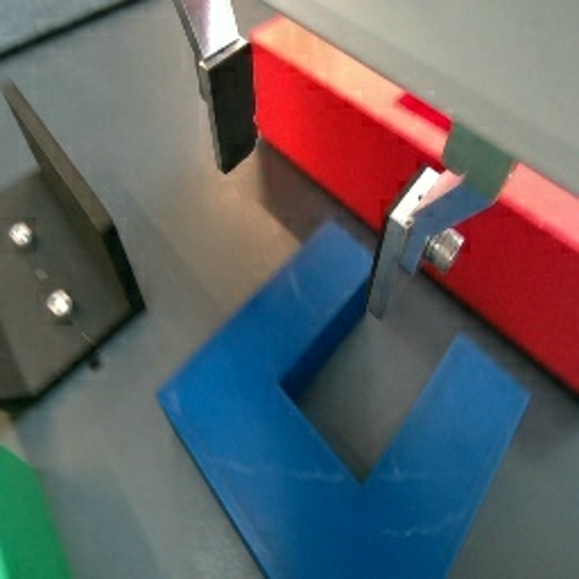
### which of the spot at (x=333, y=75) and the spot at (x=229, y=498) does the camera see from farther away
The spot at (x=333, y=75)

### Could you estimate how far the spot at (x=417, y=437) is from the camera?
About 12.3 cm

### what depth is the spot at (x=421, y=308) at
About 18.6 cm

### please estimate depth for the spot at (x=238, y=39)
About 15.4 cm

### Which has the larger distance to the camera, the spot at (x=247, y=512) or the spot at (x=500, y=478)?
The spot at (x=500, y=478)

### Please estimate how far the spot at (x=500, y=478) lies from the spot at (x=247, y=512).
About 10.8 cm

